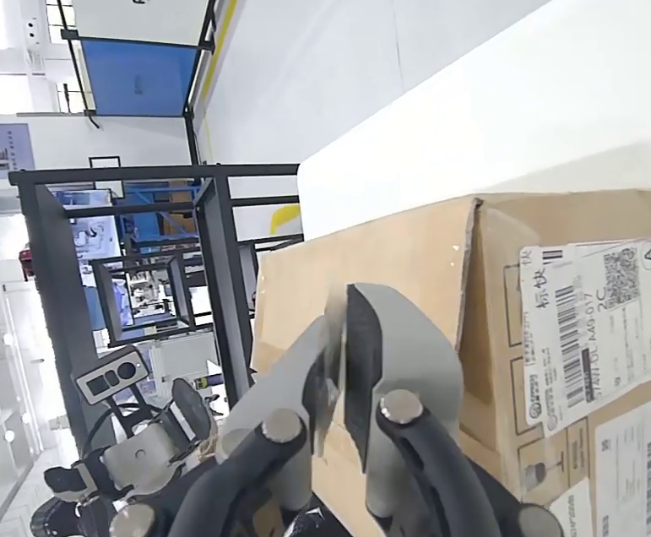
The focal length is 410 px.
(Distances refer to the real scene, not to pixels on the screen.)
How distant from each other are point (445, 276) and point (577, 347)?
0.075m

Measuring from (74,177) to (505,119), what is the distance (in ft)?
2.284

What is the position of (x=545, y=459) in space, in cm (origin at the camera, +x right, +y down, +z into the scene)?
(9.8, 8.7, 17.1)

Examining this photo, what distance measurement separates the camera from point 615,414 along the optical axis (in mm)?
191

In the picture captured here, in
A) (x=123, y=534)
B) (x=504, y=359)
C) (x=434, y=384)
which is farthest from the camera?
(x=504, y=359)

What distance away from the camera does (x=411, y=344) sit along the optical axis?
0.097 meters

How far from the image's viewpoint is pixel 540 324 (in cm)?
16.7

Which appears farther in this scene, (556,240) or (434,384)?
(556,240)

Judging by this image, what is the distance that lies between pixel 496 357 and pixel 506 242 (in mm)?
46

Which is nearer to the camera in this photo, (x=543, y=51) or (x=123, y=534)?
(x=123, y=534)

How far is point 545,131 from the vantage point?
0.958ft

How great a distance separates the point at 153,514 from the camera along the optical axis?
0.070m

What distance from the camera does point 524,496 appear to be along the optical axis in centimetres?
16.5

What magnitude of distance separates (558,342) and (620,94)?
0.576 feet

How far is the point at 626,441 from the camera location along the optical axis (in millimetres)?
195

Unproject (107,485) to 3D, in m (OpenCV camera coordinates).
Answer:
(-0.184, 0.186, 0.341)

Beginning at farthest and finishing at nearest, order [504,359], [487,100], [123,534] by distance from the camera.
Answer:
[487,100] > [504,359] > [123,534]

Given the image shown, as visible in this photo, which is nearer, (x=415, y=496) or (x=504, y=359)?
(x=415, y=496)

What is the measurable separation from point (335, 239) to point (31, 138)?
4181mm

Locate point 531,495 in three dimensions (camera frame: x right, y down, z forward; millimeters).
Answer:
(90, 102, 167)

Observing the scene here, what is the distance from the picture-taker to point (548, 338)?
16.9 cm

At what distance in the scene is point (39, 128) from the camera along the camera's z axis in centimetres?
351.6
